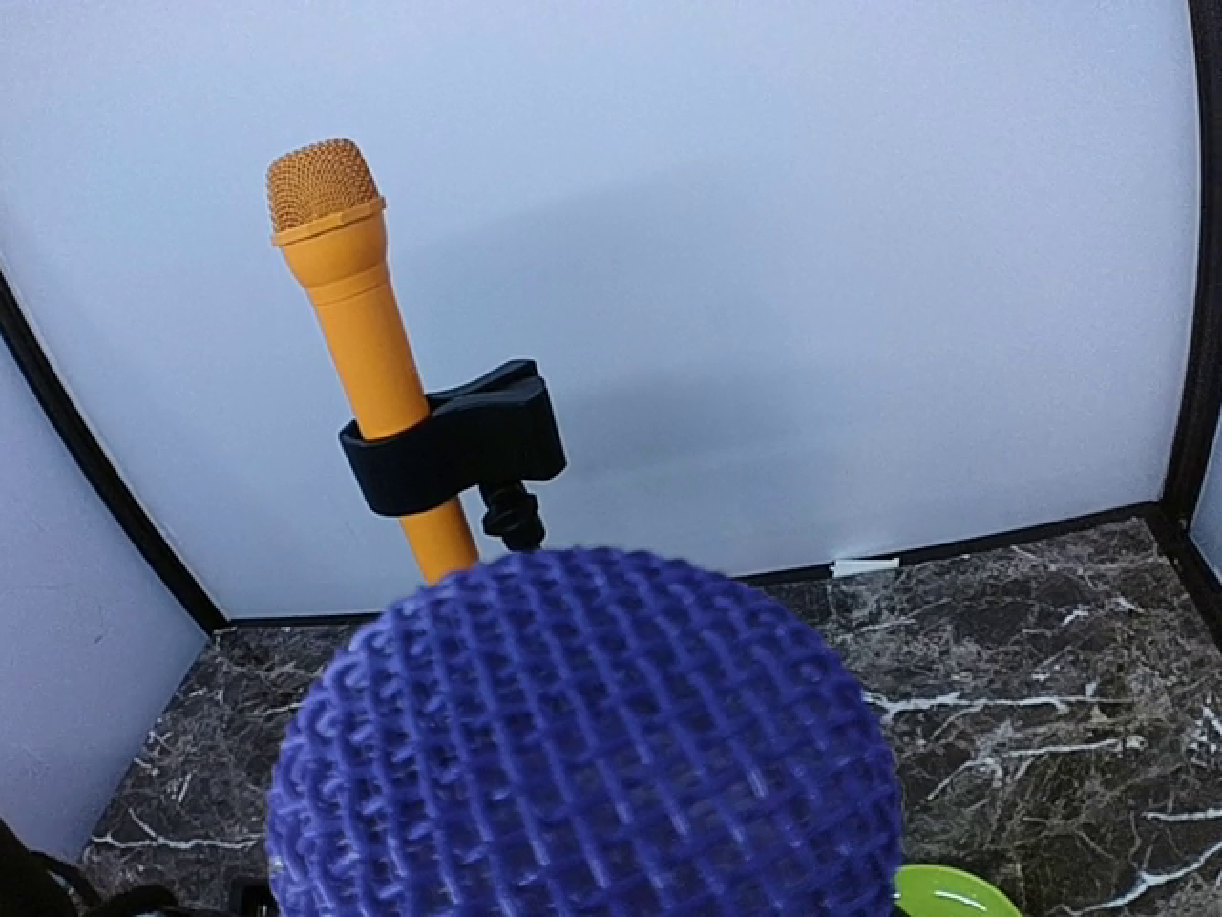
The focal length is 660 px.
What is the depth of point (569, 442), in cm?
55.1
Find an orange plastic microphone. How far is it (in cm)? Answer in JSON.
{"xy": [329, 228], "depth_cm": 22.1}
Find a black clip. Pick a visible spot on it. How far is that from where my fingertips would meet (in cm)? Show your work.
Where the fingertips would meet: pixel (595, 791), depth ≈ 9.4 cm
Black clip: pixel (489, 438), depth ≈ 28.2 cm
Ahead = object depth - fingertip depth = 28.2 - 9.4 = 18.8 cm
Right of the fingertips ≈ -4.5 cm
Down from the fingertips ≈ -6.1 cm
Distance = sqrt(ahead^2 + right^2 + down^2) = sqrt(18.8^2 + (-4.5)^2 + (-6.1)^2) = 20.3 cm
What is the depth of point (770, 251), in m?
0.432
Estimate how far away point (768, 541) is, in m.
0.579
